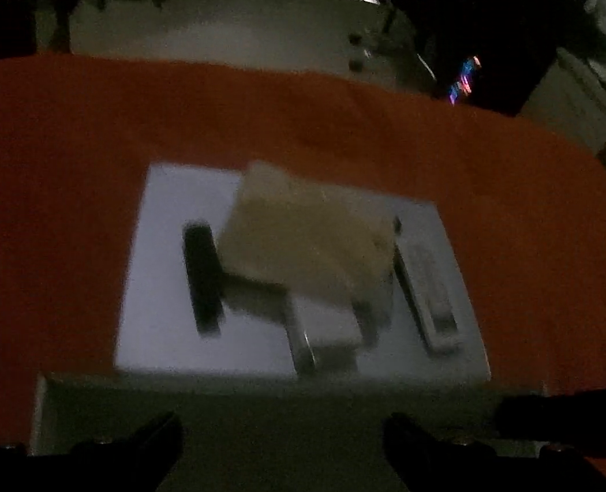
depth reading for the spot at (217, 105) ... 62.8 centimetres.
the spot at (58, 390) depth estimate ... 20.5 centimetres.
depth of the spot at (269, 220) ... 36.1 centimetres.
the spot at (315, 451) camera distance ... 32.8 centimetres.
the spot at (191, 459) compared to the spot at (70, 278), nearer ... The spot at (191, 459).
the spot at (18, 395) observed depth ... 30.4 centimetres.
